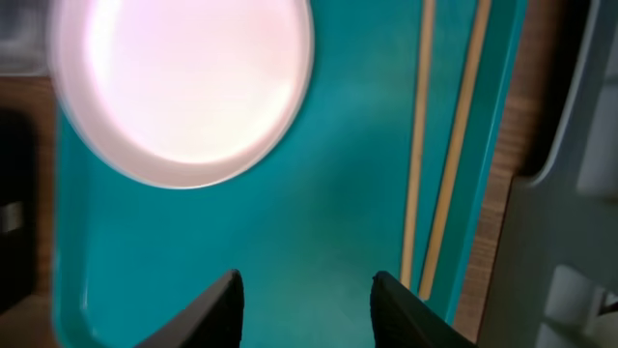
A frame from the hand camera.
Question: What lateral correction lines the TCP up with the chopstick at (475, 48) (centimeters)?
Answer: Right: 10.0 cm.

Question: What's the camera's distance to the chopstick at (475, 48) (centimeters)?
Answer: Approximately 18.6 cm.

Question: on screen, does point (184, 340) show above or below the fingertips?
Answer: Below.

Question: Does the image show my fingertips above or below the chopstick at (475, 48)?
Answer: Below.

